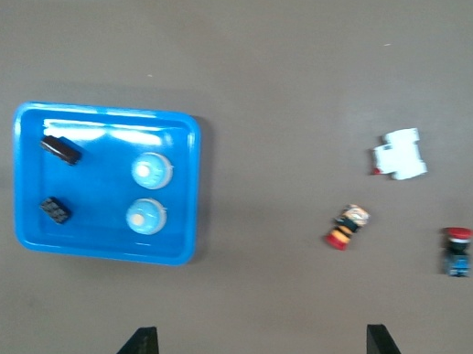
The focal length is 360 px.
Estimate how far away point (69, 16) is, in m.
0.611
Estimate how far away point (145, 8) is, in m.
0.599
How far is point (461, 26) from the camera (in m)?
0.562
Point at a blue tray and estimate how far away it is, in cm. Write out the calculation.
Pixel: (97, 187)
Endpoints: (99, 257), (109, 108)
Apparent size = √((109 - 99)² + (257 - 108)²) = 149 px
Real size ≈ 26.4 cm
Distance from the camera = focal length × real size / apparent size = 360 × 26.4 / 149 = 63.8 cm
